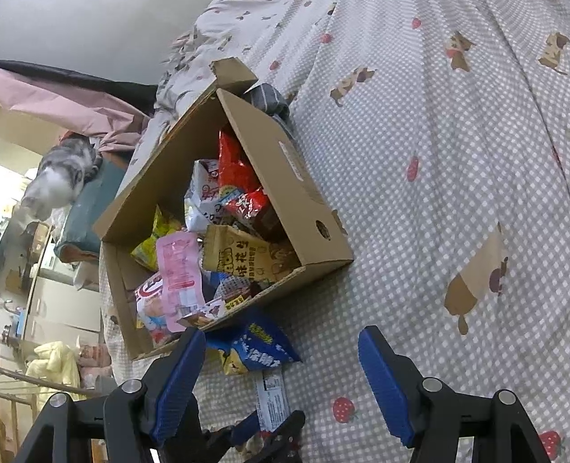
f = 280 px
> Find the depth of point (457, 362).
0.138 m.
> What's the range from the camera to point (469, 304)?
0.146 m.
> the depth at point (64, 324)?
1.821 m.
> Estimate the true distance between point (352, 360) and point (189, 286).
0.179 m.
